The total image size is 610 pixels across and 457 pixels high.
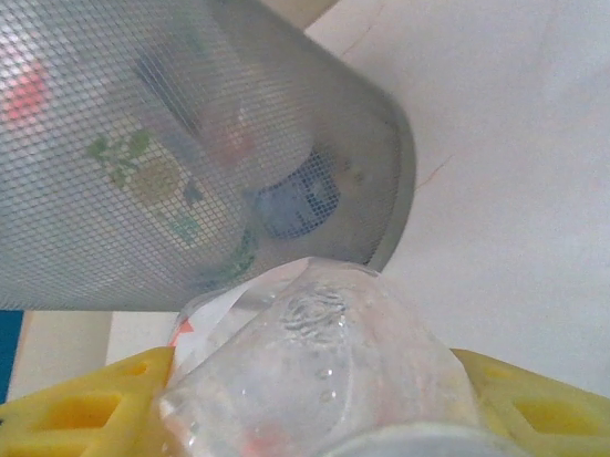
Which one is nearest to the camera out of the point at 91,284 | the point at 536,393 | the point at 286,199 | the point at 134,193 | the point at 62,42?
the point at 536,393

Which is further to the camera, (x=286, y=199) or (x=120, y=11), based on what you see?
(x=286, y=199)

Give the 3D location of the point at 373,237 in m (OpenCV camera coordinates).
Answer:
(0.047, 0.006, 0.297)

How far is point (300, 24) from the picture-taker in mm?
491

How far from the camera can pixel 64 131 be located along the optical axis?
0.165 meters

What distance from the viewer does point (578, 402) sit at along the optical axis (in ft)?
0.229

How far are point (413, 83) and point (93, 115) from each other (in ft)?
0.804

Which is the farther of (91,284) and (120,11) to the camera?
(91,284)

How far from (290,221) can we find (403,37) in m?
0.202

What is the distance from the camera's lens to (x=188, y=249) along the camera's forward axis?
0.232m

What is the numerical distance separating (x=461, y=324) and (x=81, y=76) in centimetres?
23.4

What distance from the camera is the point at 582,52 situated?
23.6 cm

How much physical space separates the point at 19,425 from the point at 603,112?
269 millimetres

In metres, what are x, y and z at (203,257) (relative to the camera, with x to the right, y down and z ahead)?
(-0.056, 0.016, 0.242)

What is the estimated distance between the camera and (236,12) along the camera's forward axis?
0.215 meters

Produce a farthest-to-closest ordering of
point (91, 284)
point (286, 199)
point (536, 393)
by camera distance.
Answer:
point (286, 199) → point (91, 284) → point (536, 393)

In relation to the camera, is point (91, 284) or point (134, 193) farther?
point (91, 284)

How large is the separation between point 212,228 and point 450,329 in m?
0.156

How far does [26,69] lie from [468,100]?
252mm

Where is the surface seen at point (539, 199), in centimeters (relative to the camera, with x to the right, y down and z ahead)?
(13.1, -1.6, 23.9)

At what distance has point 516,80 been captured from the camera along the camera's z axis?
265 mm

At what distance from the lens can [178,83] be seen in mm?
189

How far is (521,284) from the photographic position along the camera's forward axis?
0.780 feet
